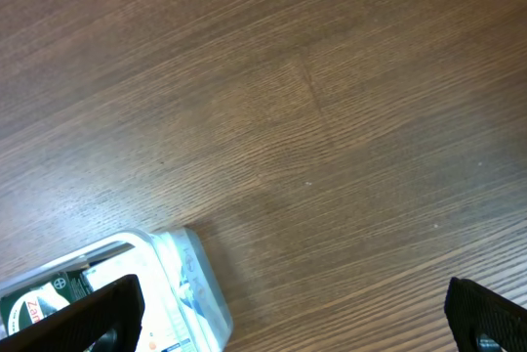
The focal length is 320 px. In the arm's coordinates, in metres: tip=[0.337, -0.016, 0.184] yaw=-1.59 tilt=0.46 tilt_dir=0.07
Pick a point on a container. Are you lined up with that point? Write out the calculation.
Container: pixel (186, 324)
Where the gripper would land: (312, 219)
Offset right in the picture ≈ -0.099 m
Offset up in the picture ≈ -0.079 m
Picture right, in the arm's axes = (cos(yaw), sin(yaw)) = (cos(-1.59), sin(-1.59)) = (-0.019, -1.000)
Picture up, in the arm's axes = (-sin(yaw), cos(yaw)) = (1.000, -0.019)
Move = offset right × picture right + offset up × picture up = -0.099 × (-0.019, -1.000) + (-0.079) × (1.000, -0.019) = (-0.077, 0.101) m
New position = tip + move = (0.337, -0.016) + (-0.077, 0.101) = (0.260, 0.085) m
Distance to move = √((-0.077)² + 0.101²) = 0.127 m
Lined up (within 0.02 m)? 0.127 ≥ 0.02, so no
